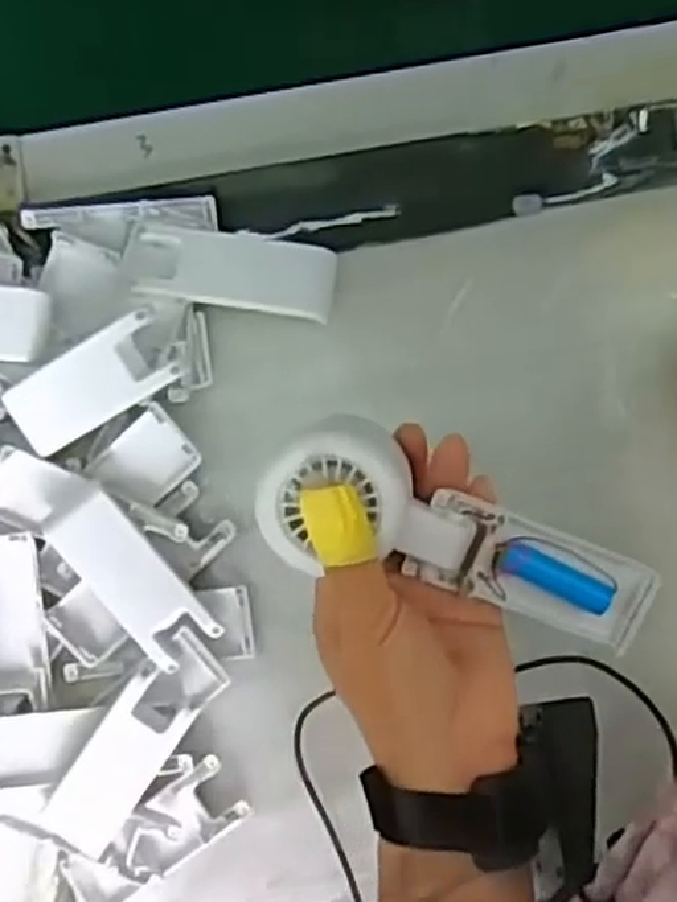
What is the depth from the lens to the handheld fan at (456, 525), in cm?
40.5
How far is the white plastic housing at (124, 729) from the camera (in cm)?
53.0
